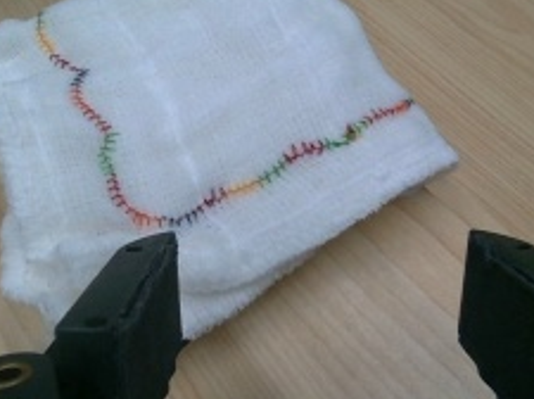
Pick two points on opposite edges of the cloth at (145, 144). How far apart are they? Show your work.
True span ≈ 13.2 cm
Opposite edges: (3, 242), (346, 7)
Apparent span = √((346 - 3)² + (242 - 7)²) = 416 px
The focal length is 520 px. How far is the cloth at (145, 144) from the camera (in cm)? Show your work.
Distance = focal length × true span / apparent span = 520 × 13.2 / 416 = 16.5 cm
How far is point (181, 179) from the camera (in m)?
0.15
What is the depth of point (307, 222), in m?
0.15
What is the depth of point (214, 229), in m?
0.15
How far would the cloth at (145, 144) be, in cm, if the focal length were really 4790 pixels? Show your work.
Distance = focal length × true span / apparent span = 4790 × 13.2 / 416 = 152.0 cm
